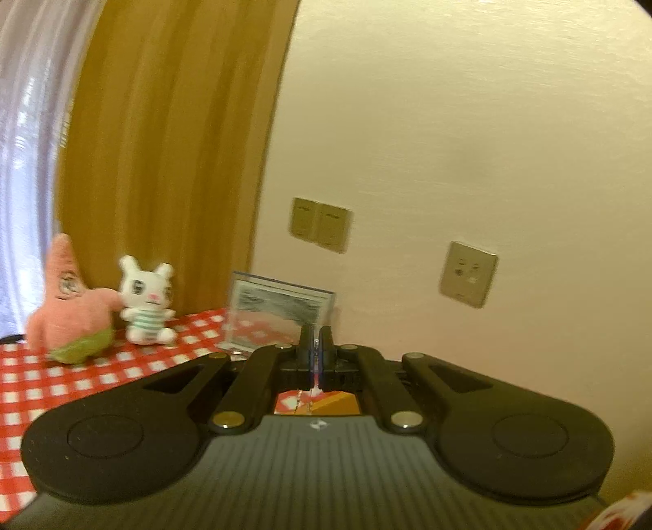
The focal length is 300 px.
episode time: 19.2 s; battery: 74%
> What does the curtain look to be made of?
Fabric
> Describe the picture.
A black and grey gripper faces a table with a red-and-white checked cloth, two plush toys and a clear framed card, beside a curtain and a pale wall with switches and an outlet.
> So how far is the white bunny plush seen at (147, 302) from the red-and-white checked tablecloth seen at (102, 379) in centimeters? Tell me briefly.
Just about 18.8 centimetres.
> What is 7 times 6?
42
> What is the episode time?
19.2 s
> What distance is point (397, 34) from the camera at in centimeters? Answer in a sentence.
It's 48.4 centimetres away.
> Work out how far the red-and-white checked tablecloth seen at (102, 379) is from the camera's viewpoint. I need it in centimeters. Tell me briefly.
41.9 centimetres, roughly.
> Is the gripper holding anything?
No, the gripper doesn't appear to be holding anything.
